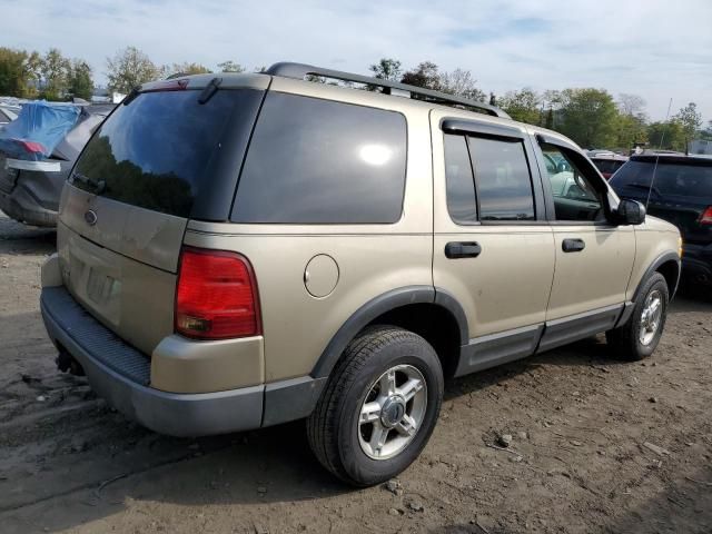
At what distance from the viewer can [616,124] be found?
74750 millimetres

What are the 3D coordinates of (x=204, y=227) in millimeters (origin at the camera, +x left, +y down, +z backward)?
(580, -151, -2234)

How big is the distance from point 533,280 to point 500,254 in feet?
1.30

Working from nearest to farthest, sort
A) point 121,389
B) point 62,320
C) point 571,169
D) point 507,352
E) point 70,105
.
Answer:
point 121,389 → point 62,320 → point 507,352 → point 571,169 → point 70,105

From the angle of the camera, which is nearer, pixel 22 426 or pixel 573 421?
pixel 22 426

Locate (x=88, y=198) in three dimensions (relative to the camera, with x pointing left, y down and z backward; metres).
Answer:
(1.34, -0.34, -2.92)

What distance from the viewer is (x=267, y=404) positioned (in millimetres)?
2412

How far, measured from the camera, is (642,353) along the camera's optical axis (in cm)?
499

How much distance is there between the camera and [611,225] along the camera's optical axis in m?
4.18

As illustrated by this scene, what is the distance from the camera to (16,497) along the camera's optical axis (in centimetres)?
262

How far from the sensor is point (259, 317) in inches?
90.7

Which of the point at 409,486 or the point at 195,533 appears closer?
the point at 195,533

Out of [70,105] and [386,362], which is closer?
[386,362]

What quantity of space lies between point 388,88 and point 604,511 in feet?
7.87

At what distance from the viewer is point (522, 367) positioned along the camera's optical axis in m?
4.71

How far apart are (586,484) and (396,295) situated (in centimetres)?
151

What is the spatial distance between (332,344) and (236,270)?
56 cm

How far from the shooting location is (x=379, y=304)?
2.65 m

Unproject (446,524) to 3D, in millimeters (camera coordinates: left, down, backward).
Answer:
(-419, 1190, -2701)

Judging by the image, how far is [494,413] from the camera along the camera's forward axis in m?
3.84

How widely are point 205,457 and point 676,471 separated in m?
2.63

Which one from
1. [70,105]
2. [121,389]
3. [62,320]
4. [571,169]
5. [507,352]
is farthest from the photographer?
[70,105]

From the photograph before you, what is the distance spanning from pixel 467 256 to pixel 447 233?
0.19 m
